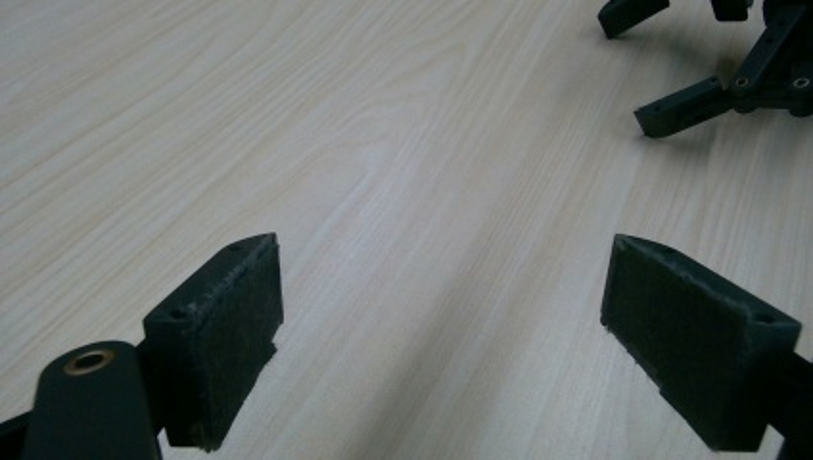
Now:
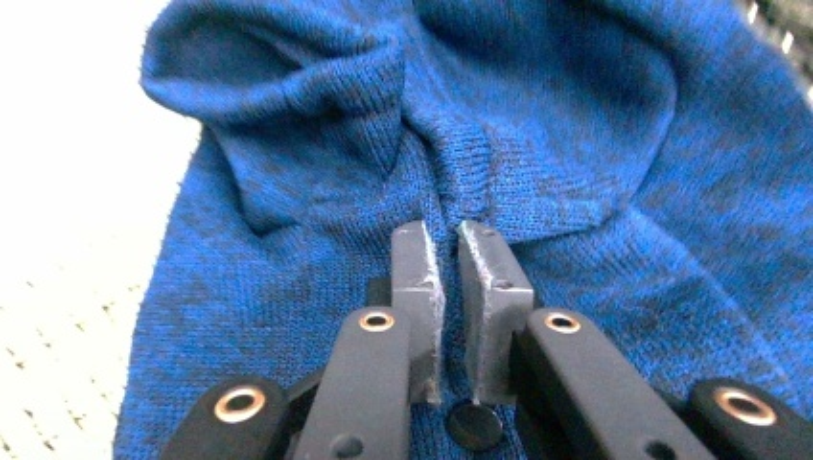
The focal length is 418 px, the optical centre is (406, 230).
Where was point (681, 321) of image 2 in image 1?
out of view
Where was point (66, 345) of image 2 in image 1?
out of view
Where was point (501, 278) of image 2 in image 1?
moved
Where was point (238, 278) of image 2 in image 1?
out of view
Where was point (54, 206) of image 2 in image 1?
out of view
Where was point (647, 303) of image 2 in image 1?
out of view
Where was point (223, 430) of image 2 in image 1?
on the gripper
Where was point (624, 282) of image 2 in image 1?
out of view
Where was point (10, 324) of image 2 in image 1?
out of view
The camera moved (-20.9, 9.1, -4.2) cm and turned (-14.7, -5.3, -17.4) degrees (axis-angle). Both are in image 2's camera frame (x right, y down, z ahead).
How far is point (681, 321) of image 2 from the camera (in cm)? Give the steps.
Match in image 1: out of view, so can't triangulate
Depth by eye ~ 9.9 cm
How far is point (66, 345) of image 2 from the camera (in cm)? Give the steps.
Match in image 1: out of view, so can't triangulate
Depth by eye ~ 15.0 cm
